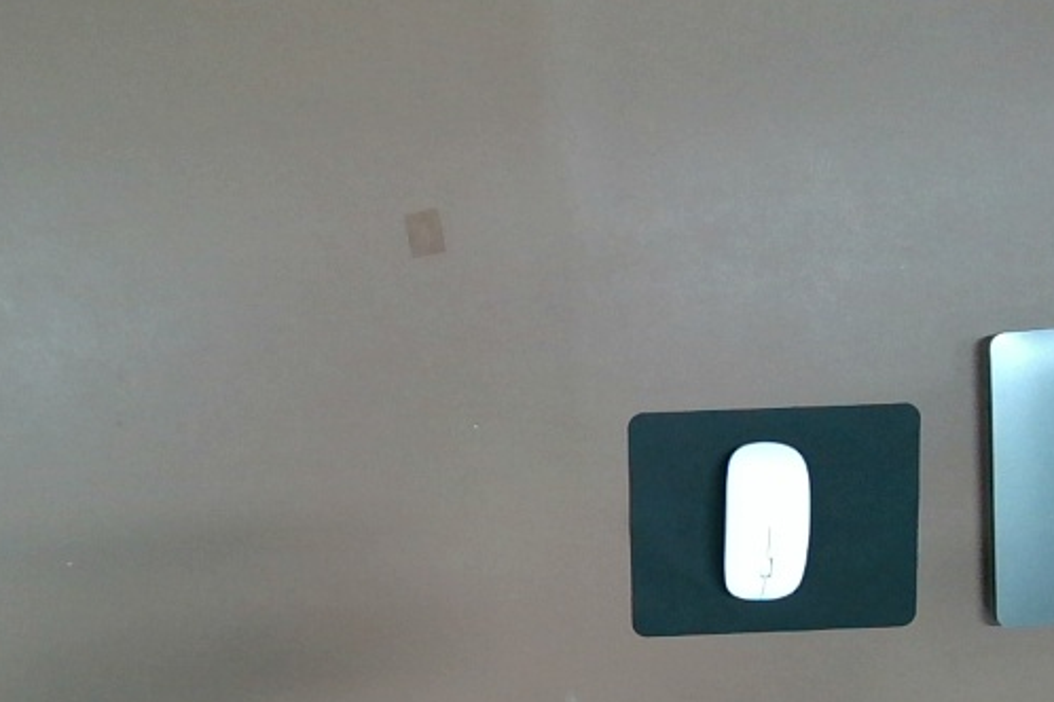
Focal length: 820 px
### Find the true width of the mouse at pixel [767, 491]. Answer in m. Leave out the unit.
0.06

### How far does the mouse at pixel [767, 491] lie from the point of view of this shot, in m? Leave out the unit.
0.57

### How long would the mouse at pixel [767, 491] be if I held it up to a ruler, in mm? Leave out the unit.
111

